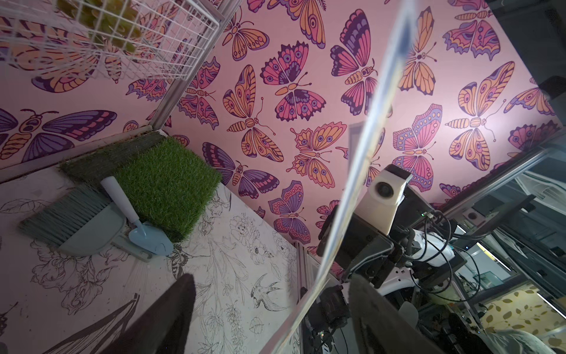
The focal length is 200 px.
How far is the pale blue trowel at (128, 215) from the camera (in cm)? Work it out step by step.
Actual span ~ 17.7 cm
Opposite edges: (105, 189), (164, 255)
Apparent span = sqrt((164 - 105)**2 + (255 - 189)**2) = 89 px
Depth = focal length * actual span / apparent span = 200 * 17.7 / 89 = 39.8 cm
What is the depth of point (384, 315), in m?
0.069
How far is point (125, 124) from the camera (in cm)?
60.2
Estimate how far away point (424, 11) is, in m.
0.576
